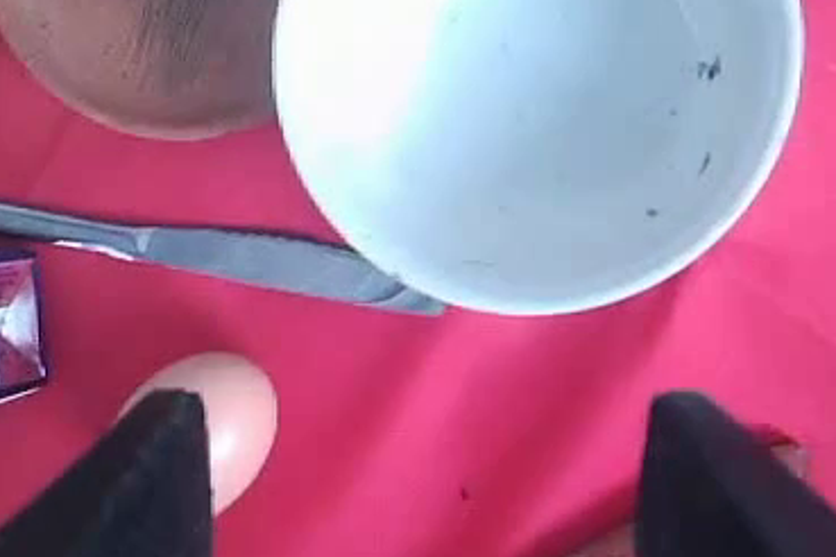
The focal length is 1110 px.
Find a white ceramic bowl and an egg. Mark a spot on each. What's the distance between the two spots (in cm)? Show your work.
White ceramic bowl: pixel (540, 30), depth ~ 31.5 cm
Egg: pixel (232, 386), depth ~ 31.4 cm
Difference across the image ~ 13.2 cm
Depth difference = 31.5 - 31.4 = 0.1 cm
Distance = sqrt(difference across the image**2 + depth difference**2) = sqrt(13.2**2 + 0.1**2) = 13.2 cm
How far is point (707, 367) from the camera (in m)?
0.301
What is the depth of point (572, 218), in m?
0.303
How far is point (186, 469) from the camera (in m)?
0.106
